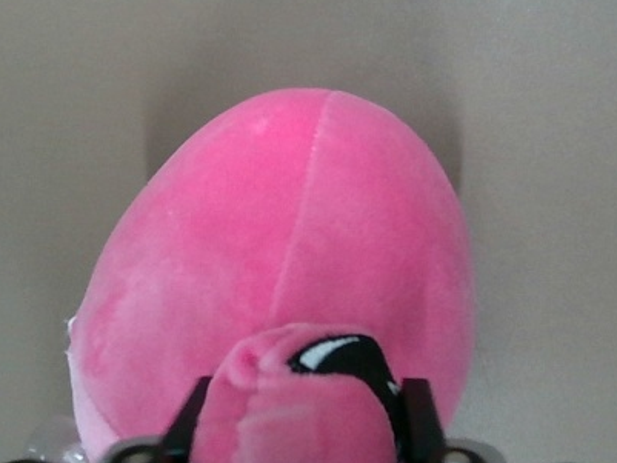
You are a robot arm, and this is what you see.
### What's the range from the camera to the spot at <119, 159>?
About 316 mm

### How far into the scene is the spot at <326, 339>, counting from the camera?
About 150 mm

### How distant is the spot at <160, 459> from the spot at <0, 179>?
About 262 mm

### So how far away from us is the spot at <319, 8> in this picture?
About 273 mm

### Distance of the spot at <160, 459> from the lens?
About 123 mm

### Distance, the spot at <557, 85> to the spot at <319, 8>?
About 115 mm

### What's the distance from my viewpoint to the spot at <0, 179>?
About 334 mm

### Distance of the spot at <137, 189> relative to the spot at <119, 159>?
About 18 mm

